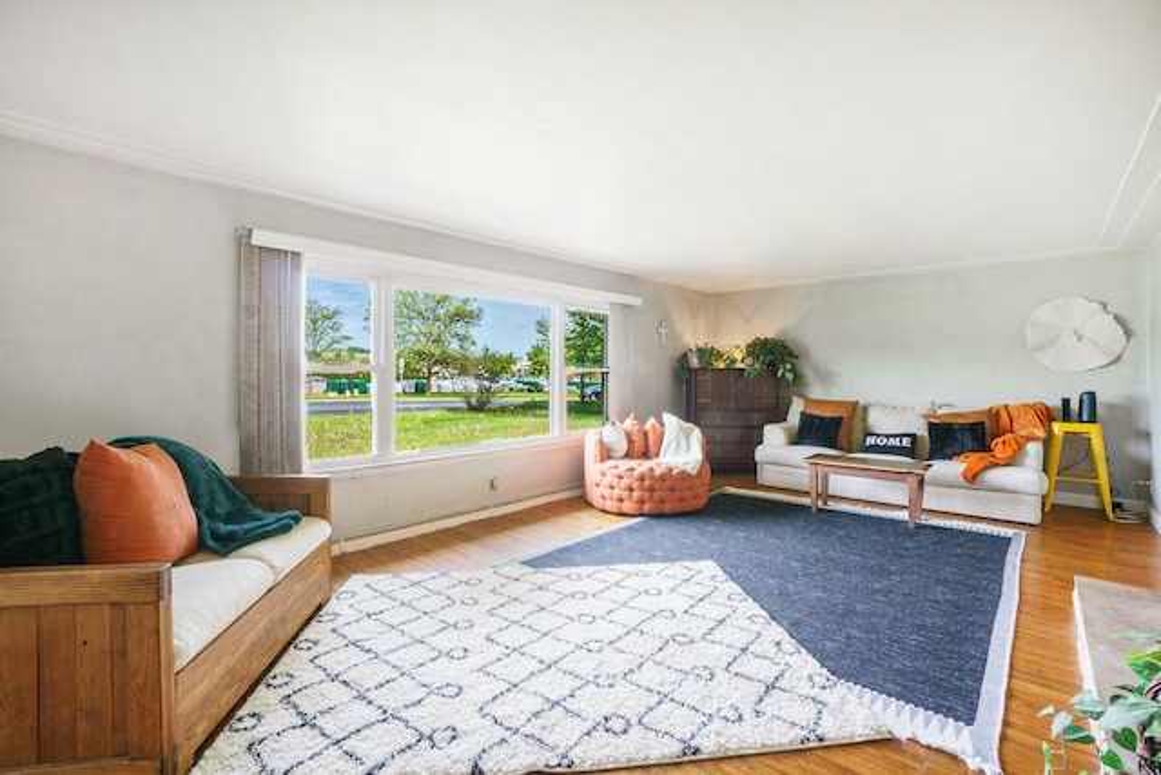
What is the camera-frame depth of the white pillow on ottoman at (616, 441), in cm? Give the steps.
Edge pixels: (608, 419), (621, 459)
Real size across the view ≈ 40.3 cm
Size in the image = √((621 − 608)² + (459 − 419)²) = 42 px
Focal length ≈ 540 px
Distance from the camera = focal length × real size ÷ size in the image = 540 × 40.3 ÷ 42 = 518.1 cm
